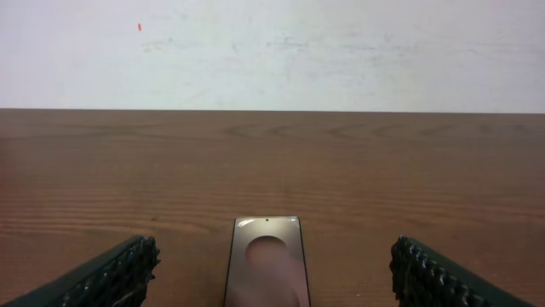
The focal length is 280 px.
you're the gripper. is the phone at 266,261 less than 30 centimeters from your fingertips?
yes
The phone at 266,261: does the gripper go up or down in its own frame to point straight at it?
down
